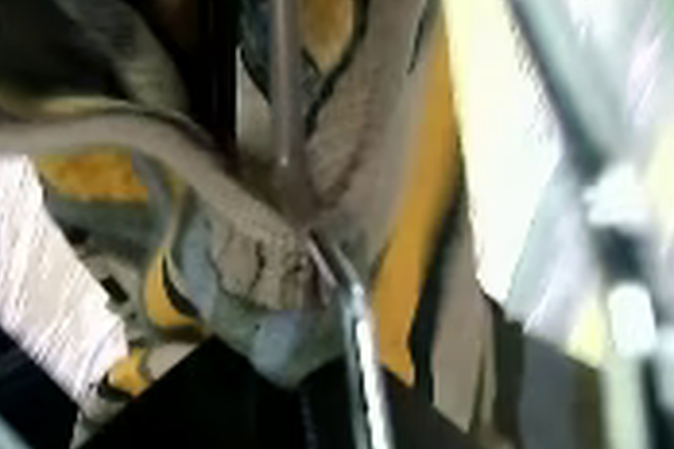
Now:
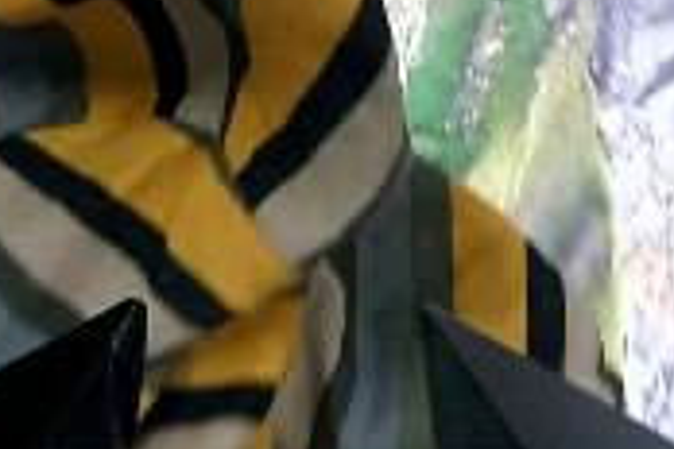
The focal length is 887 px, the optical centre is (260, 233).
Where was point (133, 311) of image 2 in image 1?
on the gripper
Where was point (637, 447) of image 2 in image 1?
on the gripper
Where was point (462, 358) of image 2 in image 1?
on the gripper
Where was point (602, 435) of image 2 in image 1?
on the gripper
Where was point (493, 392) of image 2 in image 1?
on the gripper
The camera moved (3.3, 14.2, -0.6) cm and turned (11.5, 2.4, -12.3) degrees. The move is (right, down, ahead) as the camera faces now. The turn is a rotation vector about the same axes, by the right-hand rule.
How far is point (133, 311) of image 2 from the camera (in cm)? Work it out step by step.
In image 1: it moves with the camera, so can't triangulate
Depth by eye ~ 15.0 cm
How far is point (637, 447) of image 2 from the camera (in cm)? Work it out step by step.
In image 1: it moves with the camera, so can't triangulate
Depth by eye ~ 10.9 cm
